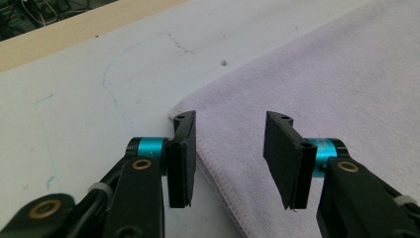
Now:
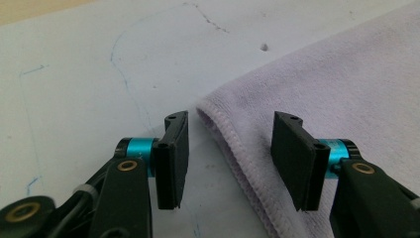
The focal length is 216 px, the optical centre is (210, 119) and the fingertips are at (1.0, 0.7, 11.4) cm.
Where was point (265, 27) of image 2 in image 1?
[225, 46]
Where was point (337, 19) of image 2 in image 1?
[284, 33]
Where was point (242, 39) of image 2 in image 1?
[205, 58]
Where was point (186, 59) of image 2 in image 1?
[161, 78]
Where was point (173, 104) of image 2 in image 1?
[152, 115]
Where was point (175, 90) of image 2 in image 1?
[153, 104]
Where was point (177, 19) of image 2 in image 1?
[154, 47]
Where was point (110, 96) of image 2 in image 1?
[104, 113]
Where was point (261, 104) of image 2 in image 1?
[216, 108]
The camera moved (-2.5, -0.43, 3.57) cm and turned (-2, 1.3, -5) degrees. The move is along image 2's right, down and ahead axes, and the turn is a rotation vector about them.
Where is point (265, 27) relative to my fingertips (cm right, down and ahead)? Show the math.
In image 1: (225, 46)
Lens distortion: small
Without the rotation = (225, 46) rotated by (2, -1.3, 5) degrees = (227, 39)
Shift in x = 227 − 265 = -38 px
Pixels from centre = 227 − 210 = 17 px
Depth = (focal length × move right − pixels from centre × move ahead) / shift = (216 × (-2.5) − 17 × 3.57) / (-38) = (-540 − 60.69) / (-38) = -600.69 / (-38) = 15.8 cm
Right of the camera = (x − centre x) × depth / focal length = (265 − 210) × 15.8 / 216 = 4.0 cm
Down from the camera = (y − centre y) × depth / focal length = (27 − 119) × 15.8 / 216 = -6.7 cm
Offset = (right, down, depth) − fingertips = (4.0, -6.7, 15.8) − (1.0, 0.7, 11.4) = (3.0, -7.4, 4.4) cm
Would the fingertips close on that exact spot? no
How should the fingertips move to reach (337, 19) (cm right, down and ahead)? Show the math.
In image 1: (284, 33)
Lens distortion: small
Without the rotation = (284, 33) rotated by (2, -1.3, 5) degrees = (287, 32)
Shift in x = 287 − 337 = -50 px
Pixels from centre = 287 − 210 = 77 px
Depth = (focal length × move right − pixels from centre × move ahead) / shift = (216 × (-2.5) − 77 × 3.57) / (-50) = (-540 − 274.89) / (-50) = -814.89 / (-50) = 16.3 cm
Right of the camera = (x − centre x) × depth / focal length = (337 − 210) × 16.3 / 216 = 9.6 cm
Down from the camera = (y − centre y) × depth / focal length = (19 − 119) × 16.3 / 216 = -7.5 cm
Offset = (right, down, depth) − fingertips = (9.6, -7.5, 16.3) − (1.0, 0.7, 11.4) = (8.6, -8.2, 4.9) cm
Would the fingertips close on that exact spot? no
